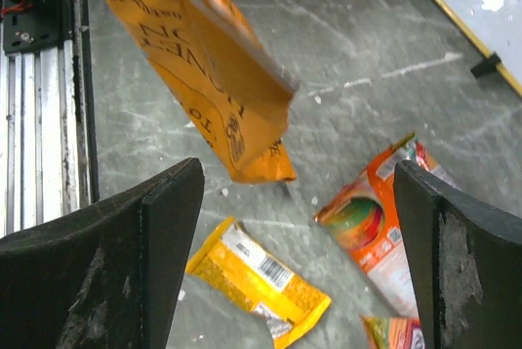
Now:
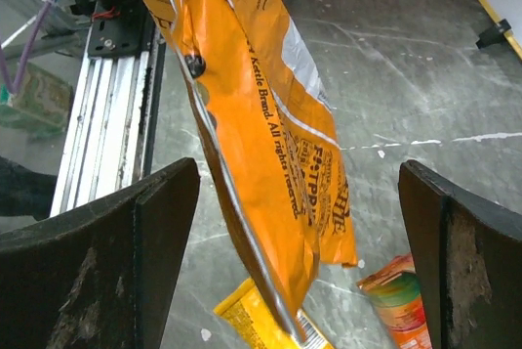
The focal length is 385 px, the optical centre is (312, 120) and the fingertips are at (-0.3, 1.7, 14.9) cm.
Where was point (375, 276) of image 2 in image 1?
[327, 207]
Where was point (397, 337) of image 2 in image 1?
[355, 256]
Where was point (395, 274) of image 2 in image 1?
[345, 201]
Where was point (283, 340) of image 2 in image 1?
[253, 280]
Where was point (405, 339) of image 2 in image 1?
[362, 255]
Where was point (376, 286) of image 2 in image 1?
[330, 216]
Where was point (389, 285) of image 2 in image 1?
[342, 213]
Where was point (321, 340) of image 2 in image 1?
[288, 273]
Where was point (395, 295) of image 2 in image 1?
[348, 219]
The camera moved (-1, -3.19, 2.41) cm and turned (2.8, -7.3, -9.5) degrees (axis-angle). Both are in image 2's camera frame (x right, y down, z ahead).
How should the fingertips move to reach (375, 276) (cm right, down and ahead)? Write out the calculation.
In image 1: (327, 207)
Lens distortion: small
Without the rotation = (327, 207) rotated by (-2.8, 7.3, 9.5) degrees = (360, 233)
Disparity in y = 233 - 276 = -43 px
Pixels from centre = 233 - 120 = 113 px
Depth = (focal length * move down - pixels from centre * move ahead) / disparity = (385 * (-3.19) - 113 * 2.41) / (-43) = (-1228.15 - 272.33) / (-43) = -1500.48 / (-43) = 34.9 cm
Right of the camera = (x - centre x) * depth / focal length = (375 - 312) * 34.9 / 385 = 5.7 cm
Down from the camera = (y - centre y) * depth / focal length = (276 - 120) * 34.9 / 385 = 14.1 cm
Offset = (right, down, depth) - fingertips = (5.7, 14.1, 34.9) - (-0.3, 1.7, 14.9) = (6.0, 12.4, 20.0) cm
Is that point where the fingertips would close? no
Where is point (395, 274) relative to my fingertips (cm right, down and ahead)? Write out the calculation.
In image 1: (345, 201)
Lens distortion: small
Without the rotation = (345, 201) rotated by (-2.8, 7.3, 9.5) degrees = (380, 231)
Disparity in y = 231 - 274 = -43 px
Pixels from centre = 231 - 120 = 111 px
Depth = (focal length * move down - pixels from centre * move ahead) / disparity = (385 * (-3.19) - 111 * 2.41) / (-43) = (-1228.15 - 267.51) / (-43) = -1495.66 / (-43) = 34.8 cm
Right of the camera = (x - centre x) * depth / focal length = (395 - 312) * 34.8 / 385 = 7.5 cm
Down from the camera = (y - centre y) * depth / focal length = (274 - 120) * 34.8 / 385 = 13.9 cm
Offset = (right, down, depth) - fingertips = (7.5, 13.9, 34.8) - (-0.3, 1.7, 14.9) = (7.8, 12.2, 19.9) cm
Is that point where the fingertips would close? no
